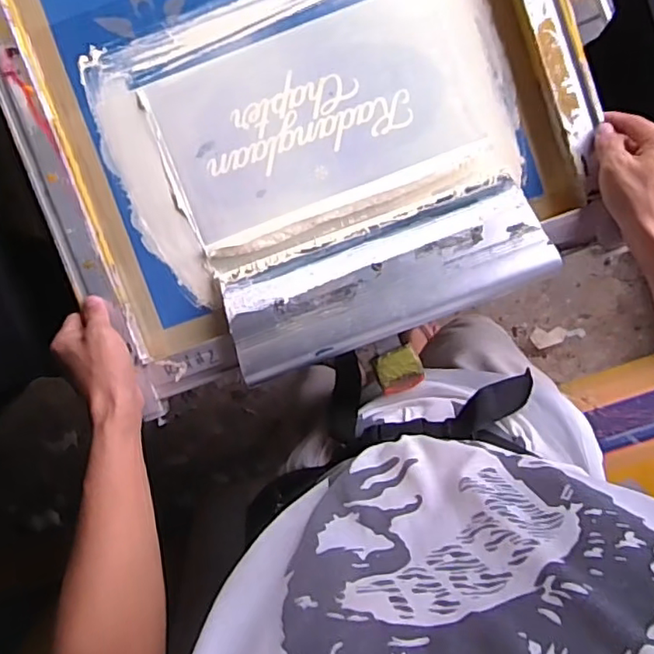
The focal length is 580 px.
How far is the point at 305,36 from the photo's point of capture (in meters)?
0.573

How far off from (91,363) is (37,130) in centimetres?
22.9

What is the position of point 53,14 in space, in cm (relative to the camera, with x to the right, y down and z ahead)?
(-26.5, -30.3, 56.5)

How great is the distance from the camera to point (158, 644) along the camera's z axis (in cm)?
46.8

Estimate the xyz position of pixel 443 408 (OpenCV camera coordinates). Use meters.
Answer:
(0.109, 0.076, 0.546)

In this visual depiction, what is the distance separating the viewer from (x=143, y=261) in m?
0.597

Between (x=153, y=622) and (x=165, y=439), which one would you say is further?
(x=165, y=439)

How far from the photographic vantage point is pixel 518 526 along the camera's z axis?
1.192ft

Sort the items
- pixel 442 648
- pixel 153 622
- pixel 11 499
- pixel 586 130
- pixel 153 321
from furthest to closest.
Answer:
pixel 11 499 > pixel 153 321 > pixel 586 130 > pixel 153 622 > pixel 442 648

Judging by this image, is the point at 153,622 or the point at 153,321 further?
the point at 153,321

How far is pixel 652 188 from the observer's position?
0.494m

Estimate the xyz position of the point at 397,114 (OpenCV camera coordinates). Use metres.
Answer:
(0.070, -0.211, 0.579)

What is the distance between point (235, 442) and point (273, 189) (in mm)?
1072

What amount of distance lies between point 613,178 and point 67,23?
1.745 ft

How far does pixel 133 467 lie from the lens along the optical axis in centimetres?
51.8

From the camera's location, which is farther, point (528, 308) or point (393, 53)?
point (528, 308)

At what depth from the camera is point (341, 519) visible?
0.434 meters

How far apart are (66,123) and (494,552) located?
55.0 centimetres

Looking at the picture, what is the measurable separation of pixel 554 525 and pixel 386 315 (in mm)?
239

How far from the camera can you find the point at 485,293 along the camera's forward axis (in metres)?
0.528

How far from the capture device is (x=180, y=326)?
1.977 ft

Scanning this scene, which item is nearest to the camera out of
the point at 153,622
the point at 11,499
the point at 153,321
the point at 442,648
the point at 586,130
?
the point at 442,648

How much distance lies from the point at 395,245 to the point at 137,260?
0.862 feet
